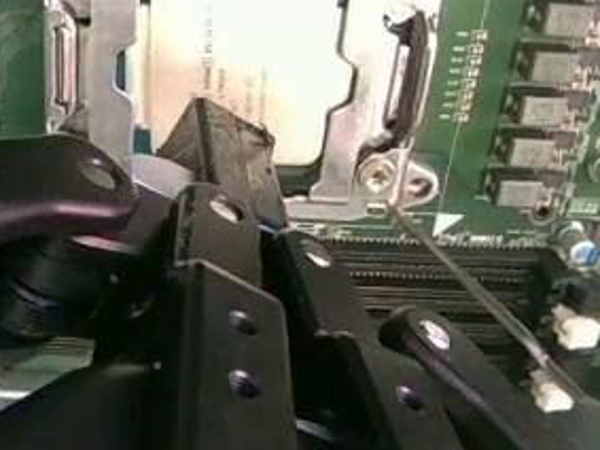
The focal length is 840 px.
> From where this photo was taken, how far away is the point at (488, 406)? (in centimeters) No need to be exact. Tell me briefly.
11 cm from the camera.
> Does the point at (543, 206) appear deeper in the image than the point at (191, 291)? Answer yes or no.
yes
> What is the direct line distance between the point at (238, 408) and the point at (323, 73)? (in centimeters) No need to be exact. Tell me briefly.
Looks like 12 cm.
> closer one? the point at (289, 187) / the point at (160, 421)
Tell me briefly.
The point at (160, 421) is nearer the lens.
> Which one is farther, camera-wise: the point at (238, 408) or the point at (323, 73)? Tell me briefly.
My answer is the point at (323, 73).
> How far do you reckon the point at (543, 206) is from the point at (289, 187)? (in centimeters) No need to be exact. Tell me briefly.
Roughly 7 cm in a straight line.
> How long would a straight line from the point at (191, 291) to the point at (488, 406) be? (in centimeters) No need to be exact. Tell me briefly.
They're about 4 cm apart.
